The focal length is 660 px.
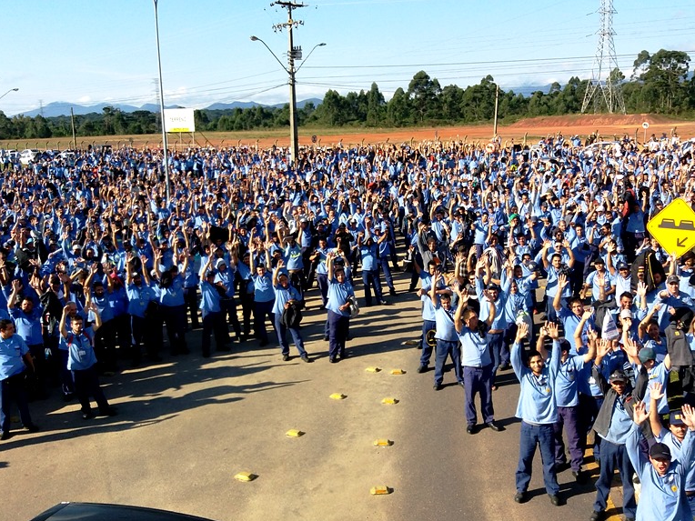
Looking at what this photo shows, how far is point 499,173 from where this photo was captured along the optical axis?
21.3m

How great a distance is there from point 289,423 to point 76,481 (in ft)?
8.60

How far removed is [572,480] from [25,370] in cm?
723

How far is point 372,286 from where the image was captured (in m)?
15.0

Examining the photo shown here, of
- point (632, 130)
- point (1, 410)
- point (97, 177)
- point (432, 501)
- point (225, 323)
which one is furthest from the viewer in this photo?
point (632, 130)

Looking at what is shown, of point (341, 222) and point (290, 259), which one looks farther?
point (341, 222)

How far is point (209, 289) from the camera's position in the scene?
36.0 feet

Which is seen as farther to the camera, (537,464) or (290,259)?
(290,259)

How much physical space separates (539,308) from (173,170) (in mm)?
22324

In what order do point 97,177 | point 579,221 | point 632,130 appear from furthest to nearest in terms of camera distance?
point 632,130, point 97,177, point 579,221

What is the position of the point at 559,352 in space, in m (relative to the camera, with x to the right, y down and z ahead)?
(2.15, 0.93, 6.74)

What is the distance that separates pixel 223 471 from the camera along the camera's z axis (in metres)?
7.33

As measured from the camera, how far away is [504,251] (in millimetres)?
12588

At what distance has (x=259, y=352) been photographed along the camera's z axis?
37.2ft

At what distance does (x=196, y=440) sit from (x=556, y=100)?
75797 millimetres

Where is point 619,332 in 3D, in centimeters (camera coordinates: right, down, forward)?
(316, 84, 777)

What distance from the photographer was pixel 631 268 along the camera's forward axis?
10590mm

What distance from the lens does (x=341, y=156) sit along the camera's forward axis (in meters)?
29.4

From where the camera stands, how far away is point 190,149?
37.0 meters

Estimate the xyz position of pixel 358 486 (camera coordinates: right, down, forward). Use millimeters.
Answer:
(119, 2400, 6997)

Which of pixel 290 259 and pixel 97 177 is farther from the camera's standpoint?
pixel 97 177

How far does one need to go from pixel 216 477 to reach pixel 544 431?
11.5 feet

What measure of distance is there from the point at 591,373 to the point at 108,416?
20.2 ft
